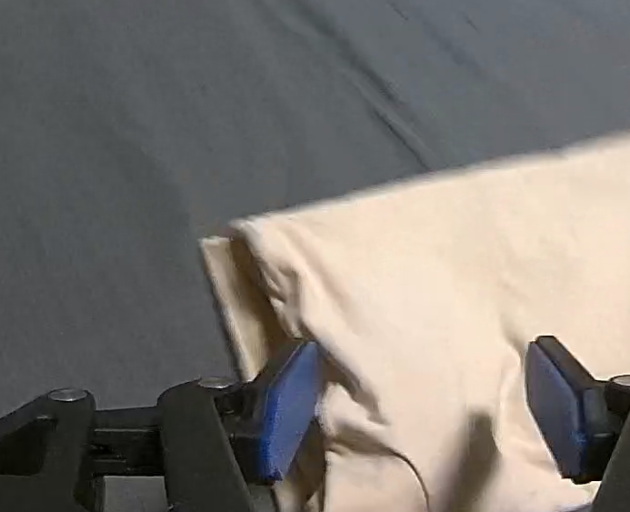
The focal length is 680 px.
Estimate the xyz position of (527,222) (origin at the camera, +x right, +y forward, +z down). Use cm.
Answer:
(7.6, 23.5, -1.2)

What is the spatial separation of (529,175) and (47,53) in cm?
21.8

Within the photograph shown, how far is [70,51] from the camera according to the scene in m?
0.287

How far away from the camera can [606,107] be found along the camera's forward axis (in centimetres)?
29.4

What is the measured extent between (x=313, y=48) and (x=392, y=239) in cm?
12.4

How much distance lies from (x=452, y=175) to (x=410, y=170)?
0.058 feet

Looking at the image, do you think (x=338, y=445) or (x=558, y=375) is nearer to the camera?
(x=558, y=375)

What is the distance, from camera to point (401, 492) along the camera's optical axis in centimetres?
16.2

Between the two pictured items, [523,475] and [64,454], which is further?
[523,475]

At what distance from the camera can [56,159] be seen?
0.802 feet

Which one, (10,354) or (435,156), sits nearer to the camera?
(10,354)

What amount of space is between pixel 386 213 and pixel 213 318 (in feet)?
0.223

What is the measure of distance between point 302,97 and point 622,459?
22.6 centimetres

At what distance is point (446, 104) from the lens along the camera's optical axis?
0.283 meters

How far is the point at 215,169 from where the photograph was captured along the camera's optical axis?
248 mm

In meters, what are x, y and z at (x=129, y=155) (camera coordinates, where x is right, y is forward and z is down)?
(-0.071, 0.249, -0.036)

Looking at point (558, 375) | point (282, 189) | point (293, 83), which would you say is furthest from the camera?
point (293, 83)

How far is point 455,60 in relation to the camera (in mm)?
305

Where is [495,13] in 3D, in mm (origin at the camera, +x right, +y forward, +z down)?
(95, 338, -130)

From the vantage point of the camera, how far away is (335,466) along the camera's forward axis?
0.527 feet

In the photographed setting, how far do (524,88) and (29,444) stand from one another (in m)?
0.271

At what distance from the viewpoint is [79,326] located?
0.663 ft

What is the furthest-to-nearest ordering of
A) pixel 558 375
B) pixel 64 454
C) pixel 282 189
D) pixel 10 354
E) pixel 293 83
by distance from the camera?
pixel 293 83 → pixel 282 189 → pixel 10 354 → pixel 558 375 → pixel 64 454
